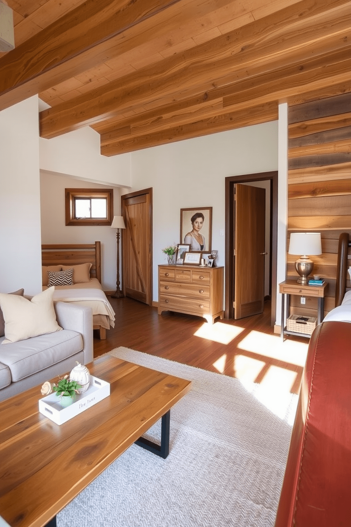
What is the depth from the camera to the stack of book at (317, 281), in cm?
333.4
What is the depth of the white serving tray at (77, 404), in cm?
145.4
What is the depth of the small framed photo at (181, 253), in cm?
509.0
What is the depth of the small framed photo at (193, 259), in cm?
488.3
